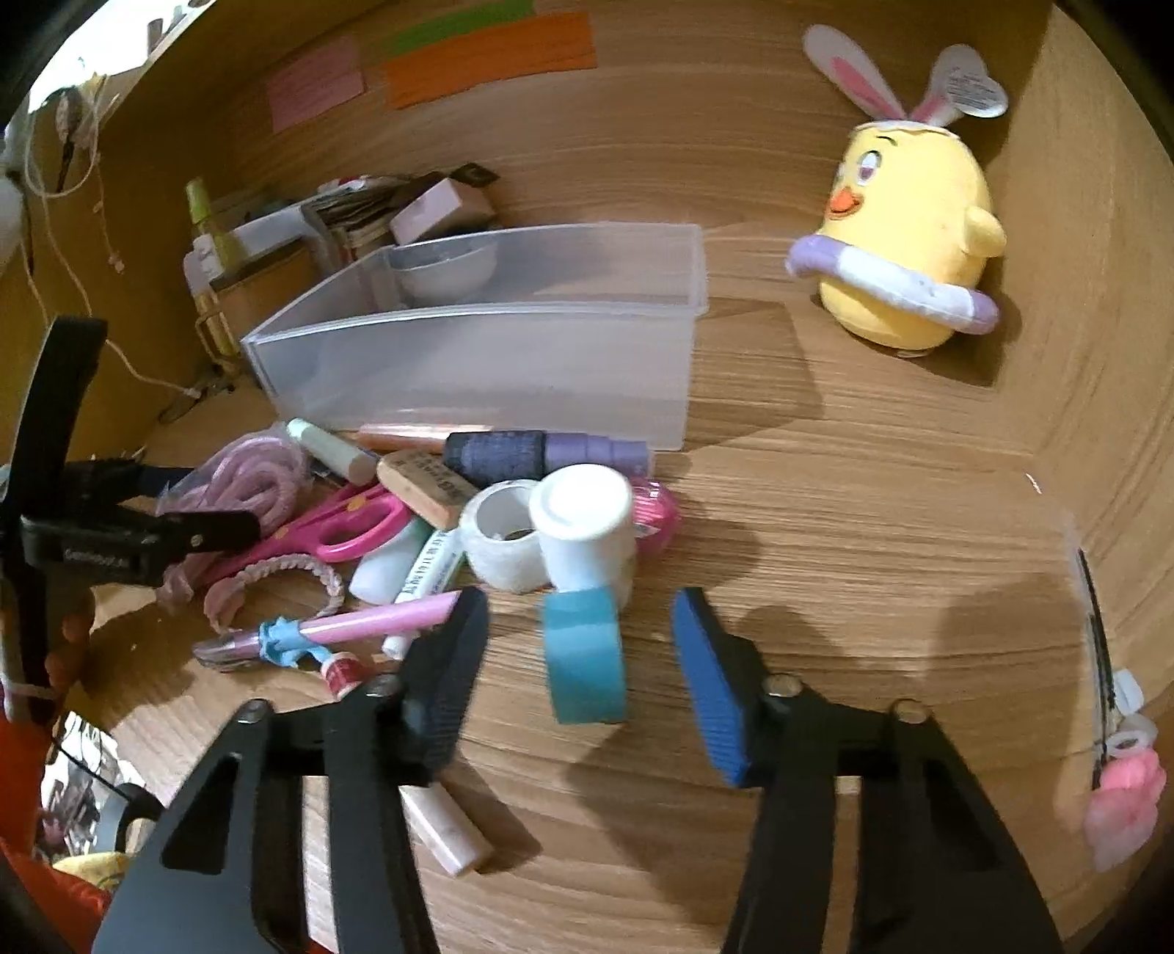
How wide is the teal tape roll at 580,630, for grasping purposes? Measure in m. Maybe 0.019 meters.
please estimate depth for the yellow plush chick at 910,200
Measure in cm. I'd say 17.4 centimeters.
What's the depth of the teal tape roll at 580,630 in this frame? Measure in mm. Its depth is about 107 millimeters.
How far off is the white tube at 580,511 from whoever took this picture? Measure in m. 0.121 meters or so.
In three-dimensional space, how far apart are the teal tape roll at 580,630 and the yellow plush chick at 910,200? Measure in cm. It's about 29.3 centimeters.
